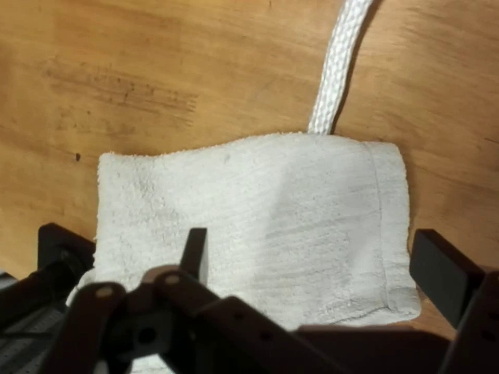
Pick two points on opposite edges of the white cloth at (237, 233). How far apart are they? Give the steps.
Real size ≈ 20.3 cm
Opposite edges: (96, 242), (409, 224)
Size in the image = √((409 - 96)² + (242 - 224)²) = 314 px
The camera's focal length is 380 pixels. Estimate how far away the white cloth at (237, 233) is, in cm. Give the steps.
Depth = focal length · real size / size in the image = 380 · 20.3 / 314 = 24.6 cm
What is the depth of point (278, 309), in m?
0.232
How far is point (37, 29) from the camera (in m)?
0.298
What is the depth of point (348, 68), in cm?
20.6
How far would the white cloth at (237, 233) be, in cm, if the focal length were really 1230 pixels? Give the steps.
Depth = focal length · real size / size in the image = 1230 · 20.3 / 314 = 79.5 cm
